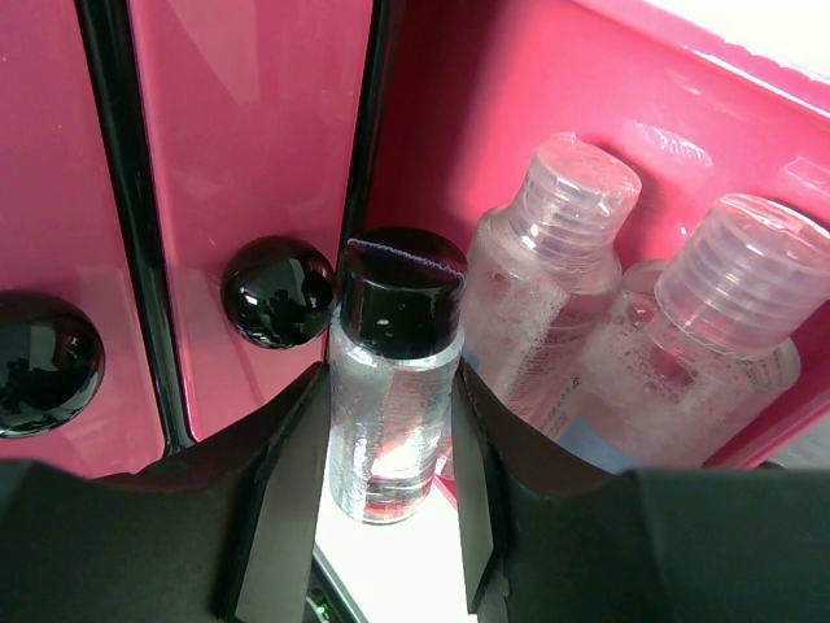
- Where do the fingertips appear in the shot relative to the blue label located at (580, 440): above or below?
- above
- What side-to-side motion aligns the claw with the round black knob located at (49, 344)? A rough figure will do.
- left: 7 cm
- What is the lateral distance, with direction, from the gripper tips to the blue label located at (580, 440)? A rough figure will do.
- right: 5 cm
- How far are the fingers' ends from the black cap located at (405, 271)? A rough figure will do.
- about 5 cm
